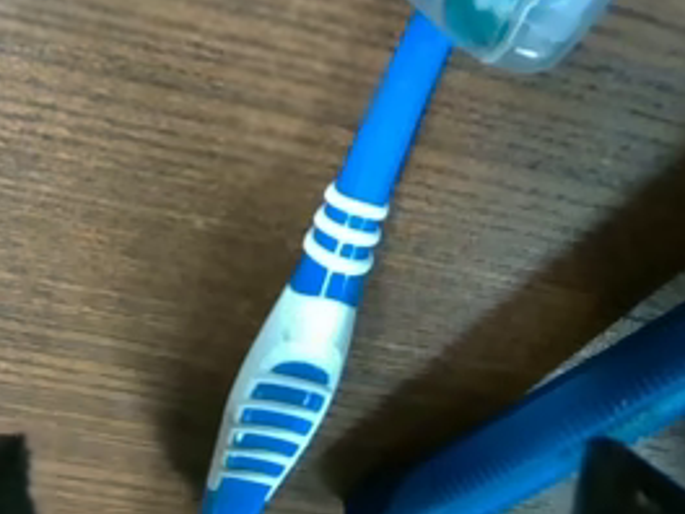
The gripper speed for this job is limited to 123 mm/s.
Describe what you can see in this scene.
A blue toothbrush with white grip bands and ridges is on a brown wood-grain surface, with a clear plastic piece at its top end. A long, rounded blue object is in the lower right, casting a dark shadow. Dark gripper tips show at the bottom corners.

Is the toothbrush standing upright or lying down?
Lying down

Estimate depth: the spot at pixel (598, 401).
11.7 cm

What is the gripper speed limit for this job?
The gripper speed limit is 123 mm/s.

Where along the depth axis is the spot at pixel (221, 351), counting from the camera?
12.6 cm

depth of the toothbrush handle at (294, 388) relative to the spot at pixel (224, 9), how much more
2.2 cm

